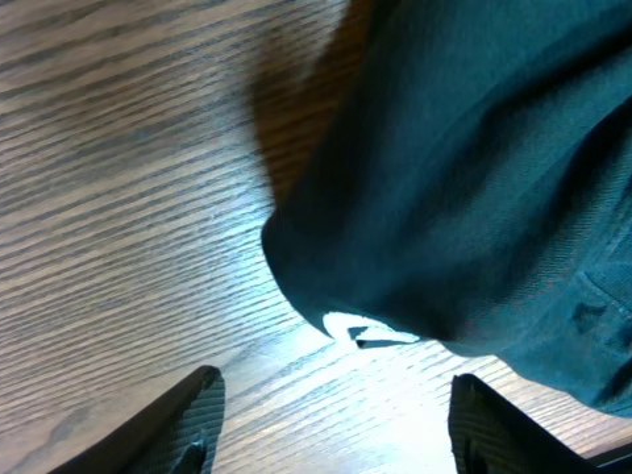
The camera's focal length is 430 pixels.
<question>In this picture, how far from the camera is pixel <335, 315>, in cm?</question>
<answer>9.9</answer>
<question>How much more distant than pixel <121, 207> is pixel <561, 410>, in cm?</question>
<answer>10.0</answer>
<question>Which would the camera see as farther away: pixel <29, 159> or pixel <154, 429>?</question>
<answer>pixel <29, 159></answer>
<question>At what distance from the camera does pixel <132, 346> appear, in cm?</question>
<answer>16.3</answer>
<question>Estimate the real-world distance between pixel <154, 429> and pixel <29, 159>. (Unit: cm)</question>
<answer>9.3</answer>
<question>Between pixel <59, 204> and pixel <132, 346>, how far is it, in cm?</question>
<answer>6.1</answer>
